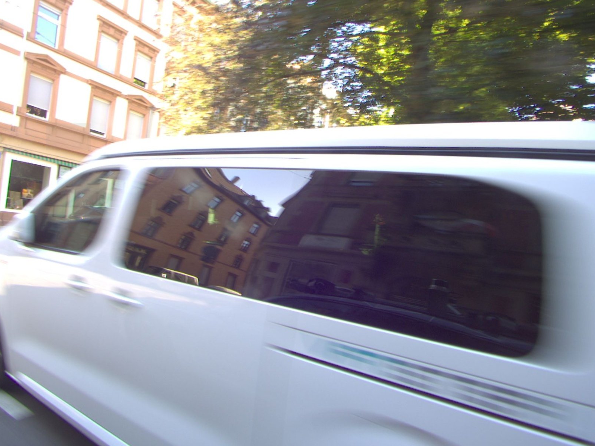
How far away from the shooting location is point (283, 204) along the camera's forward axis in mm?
1537

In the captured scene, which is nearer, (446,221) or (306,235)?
(446,221)

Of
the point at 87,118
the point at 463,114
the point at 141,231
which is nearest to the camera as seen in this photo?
the point at 463,114

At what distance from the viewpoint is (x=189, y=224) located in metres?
1.90

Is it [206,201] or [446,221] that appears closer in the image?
[446,221]

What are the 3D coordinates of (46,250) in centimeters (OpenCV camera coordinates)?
(-175, 19, 246)

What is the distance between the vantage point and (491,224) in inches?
44.9

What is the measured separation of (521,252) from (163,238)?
1625 millimetres

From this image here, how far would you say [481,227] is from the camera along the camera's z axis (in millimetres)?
1167

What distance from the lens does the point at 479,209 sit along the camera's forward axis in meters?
1.19

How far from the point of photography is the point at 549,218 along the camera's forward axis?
1085mm

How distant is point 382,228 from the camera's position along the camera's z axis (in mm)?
1274

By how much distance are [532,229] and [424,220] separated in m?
0.30

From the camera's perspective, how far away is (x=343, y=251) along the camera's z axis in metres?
1.32

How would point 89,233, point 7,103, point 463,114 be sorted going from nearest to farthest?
point 463,114, point 89,233, point 7,103

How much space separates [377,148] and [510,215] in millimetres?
437

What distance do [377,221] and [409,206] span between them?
16cm

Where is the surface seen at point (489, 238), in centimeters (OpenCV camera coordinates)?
(57, 4, 113)

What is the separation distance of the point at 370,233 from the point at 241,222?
1.82 ft

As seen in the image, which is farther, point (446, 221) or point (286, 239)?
point (286, 239)

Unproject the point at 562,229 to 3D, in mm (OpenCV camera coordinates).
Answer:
(737, 18, 1067)

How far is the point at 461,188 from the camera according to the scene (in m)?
1.26

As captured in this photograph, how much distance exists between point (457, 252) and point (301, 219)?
0.55m
